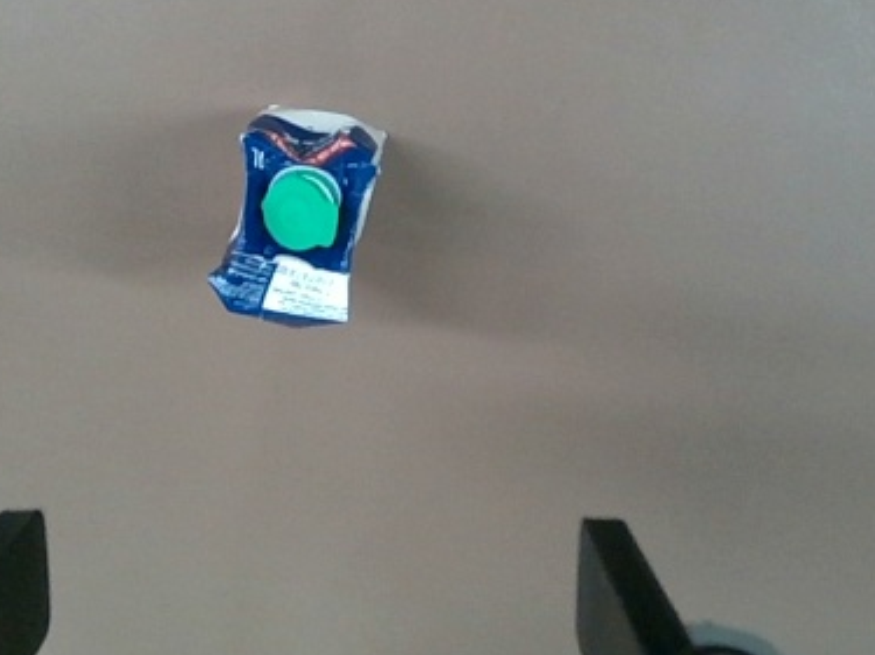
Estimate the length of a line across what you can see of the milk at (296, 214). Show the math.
Actual size ≈ 5.1 cm
Opposite edges: (243, 203), (363, 229)
Size in pixels = √((363 - 243)² + (229 - 203)²) = 123 px
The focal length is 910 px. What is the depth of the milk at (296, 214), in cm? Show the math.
Distance = focal length · actual size / size in pixels = 910 · 5.1 / 123 = 37.7 cm
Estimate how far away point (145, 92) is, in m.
0.559
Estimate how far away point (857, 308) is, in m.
0.577
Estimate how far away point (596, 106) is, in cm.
55.7
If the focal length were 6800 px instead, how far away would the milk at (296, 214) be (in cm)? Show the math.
Distance = focal length · actual size / size in pixels = 6800 · 5.1 / 123 = 282.0 cm
